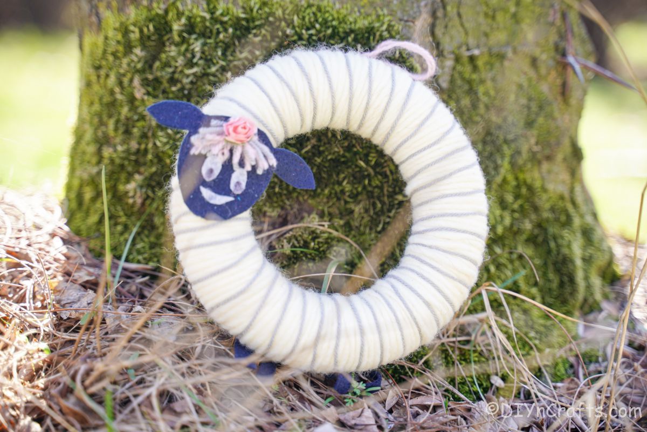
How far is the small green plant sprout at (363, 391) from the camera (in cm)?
66.6
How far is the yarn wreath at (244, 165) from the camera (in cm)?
64.4
